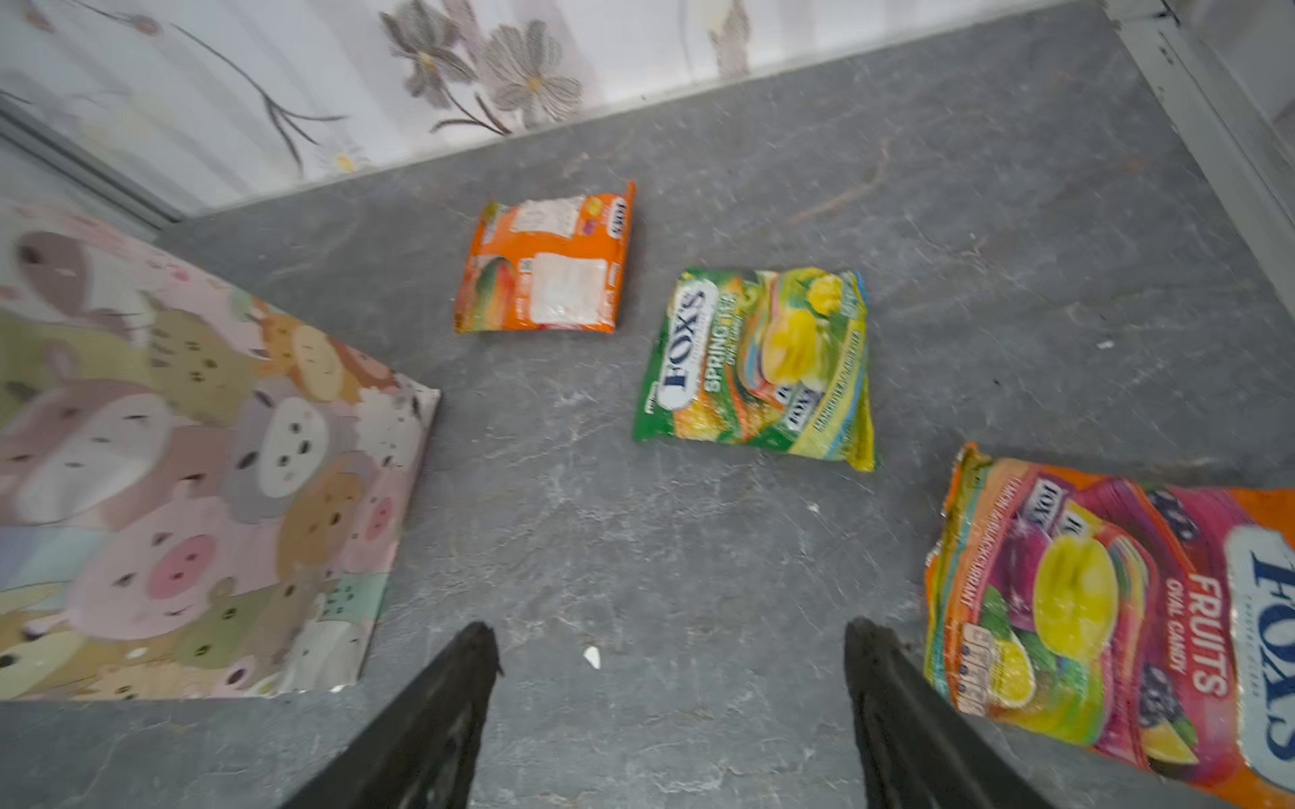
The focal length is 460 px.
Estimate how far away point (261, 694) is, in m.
0.262
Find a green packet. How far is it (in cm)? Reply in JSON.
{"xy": [757, 369], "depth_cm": 29.3}
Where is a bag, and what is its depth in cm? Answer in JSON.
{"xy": [1113, 591], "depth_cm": 20.9}
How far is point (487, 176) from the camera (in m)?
0.498
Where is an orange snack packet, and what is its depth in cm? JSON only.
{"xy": [546, 259], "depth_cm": 38.6}
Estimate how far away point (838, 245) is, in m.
0.357
